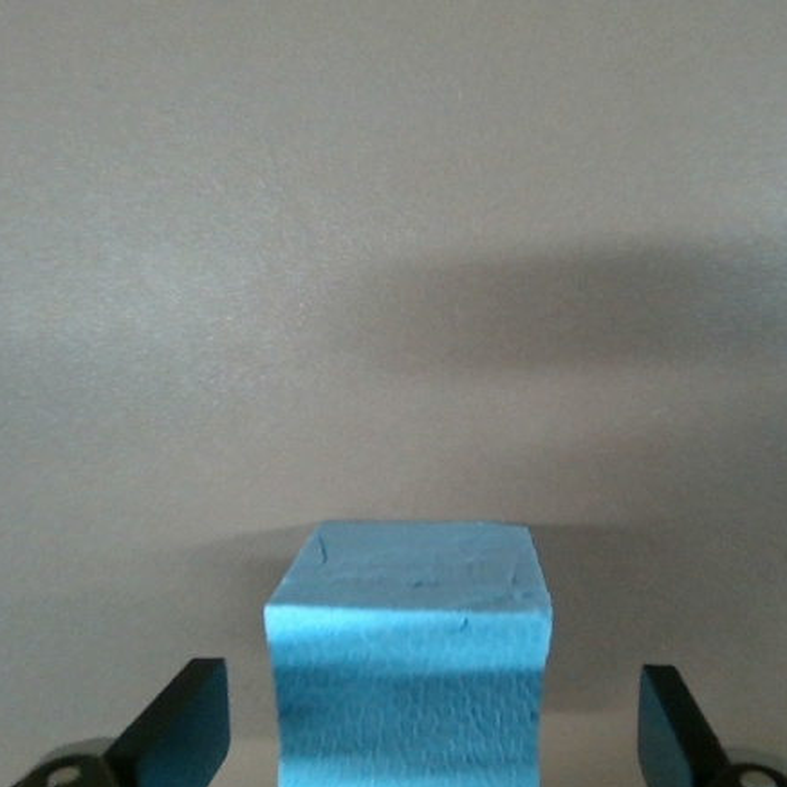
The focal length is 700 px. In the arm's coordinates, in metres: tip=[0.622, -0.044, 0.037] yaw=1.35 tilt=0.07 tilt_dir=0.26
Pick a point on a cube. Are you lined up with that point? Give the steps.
Cube: pixel (410, 713)
Spot straight below the gripper: (434, 705)
Offset right in the image ≈ -0.003 m
Offset up in the image ≈ 0.014 m
Image right, in the arm's axes = (cos(yaw), sin(yaw)) = (cos(1.35), sin(1.35)) = (0.219, 0.976)
Image up, in the arm's axes = (-sin(yaw), cos(yaw)) = (-0.976, 0.219)
Move = offset right × image right + offset up × image up = -0.003 × (0.219, 0.976) + 0.014 × (-0.976, 0.219) = (-0.014, 0.000) m
New position = tip + move = (0.622, -0.044) + (-0.014, 0.000) = (0.608, -0.044) m
Distance to move = √((-0.014)² + 0.000²) = 0.014 m
Lined up (within 0.02 m)? 0.014 < 0.02, so yes
